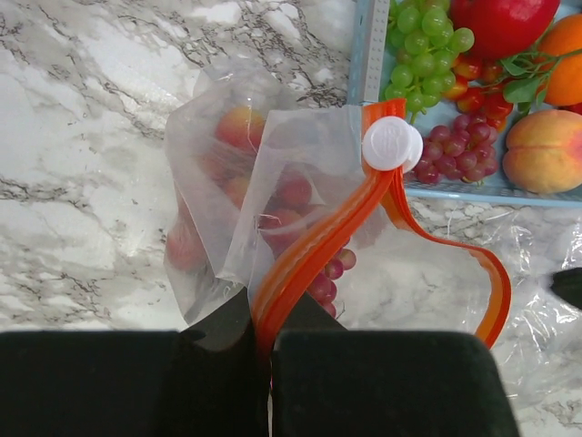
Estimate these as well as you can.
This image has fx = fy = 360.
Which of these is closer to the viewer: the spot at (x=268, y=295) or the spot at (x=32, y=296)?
the spot at (x=268, y=295)
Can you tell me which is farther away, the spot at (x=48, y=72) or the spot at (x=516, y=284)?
the spot at (x=516, y=284)
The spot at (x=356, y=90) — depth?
about 29.9 cm
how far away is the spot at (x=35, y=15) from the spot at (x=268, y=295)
about 31.5 cm
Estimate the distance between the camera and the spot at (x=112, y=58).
about 28.8 cm
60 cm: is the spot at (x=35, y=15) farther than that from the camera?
no
